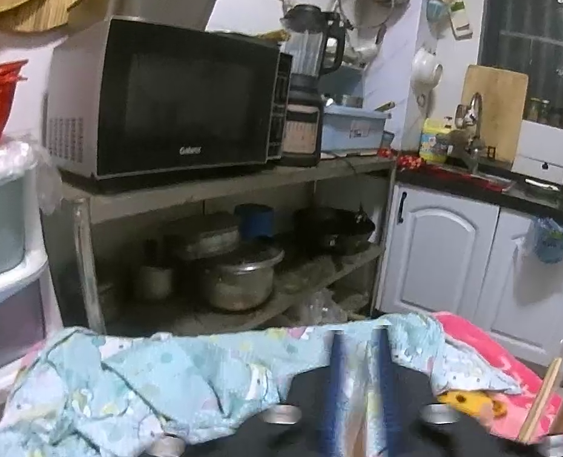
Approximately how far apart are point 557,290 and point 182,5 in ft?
4.69

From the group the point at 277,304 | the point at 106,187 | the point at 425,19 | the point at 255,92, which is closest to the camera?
the point at 106,187

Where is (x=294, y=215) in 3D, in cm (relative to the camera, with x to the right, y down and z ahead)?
(5.0, -5.2, 145.7)

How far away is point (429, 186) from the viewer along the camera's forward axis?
1.33 m

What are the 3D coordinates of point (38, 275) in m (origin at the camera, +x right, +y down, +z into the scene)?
(-0.397, 0.065, 0.506)

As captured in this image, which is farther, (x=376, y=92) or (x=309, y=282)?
(x=376, y=92)

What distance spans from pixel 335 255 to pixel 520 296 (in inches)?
28.70

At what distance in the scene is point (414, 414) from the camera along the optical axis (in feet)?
0.24

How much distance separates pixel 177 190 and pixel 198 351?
29.6cm

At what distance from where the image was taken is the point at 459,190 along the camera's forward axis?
1261 millimetres

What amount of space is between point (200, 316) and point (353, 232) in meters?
0.68

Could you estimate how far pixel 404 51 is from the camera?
1.54m

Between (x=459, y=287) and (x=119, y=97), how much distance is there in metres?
1.32

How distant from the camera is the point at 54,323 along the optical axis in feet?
1.90

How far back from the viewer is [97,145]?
526mm

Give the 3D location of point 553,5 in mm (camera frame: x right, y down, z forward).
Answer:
(1382, -1281, 1364)

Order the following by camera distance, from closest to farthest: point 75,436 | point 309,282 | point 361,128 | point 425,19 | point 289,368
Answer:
1. point 75,436
2. point 289,368
3. point 309,282
4. point 361,128
5. point 425,19

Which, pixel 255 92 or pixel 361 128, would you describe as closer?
pixel 255 92

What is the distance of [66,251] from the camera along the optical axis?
2.813 ft

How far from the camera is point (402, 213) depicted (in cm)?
142.6

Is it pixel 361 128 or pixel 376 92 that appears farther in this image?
pixel 376 92

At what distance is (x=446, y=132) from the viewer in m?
1.67

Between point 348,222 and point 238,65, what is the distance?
86.6 centimetres
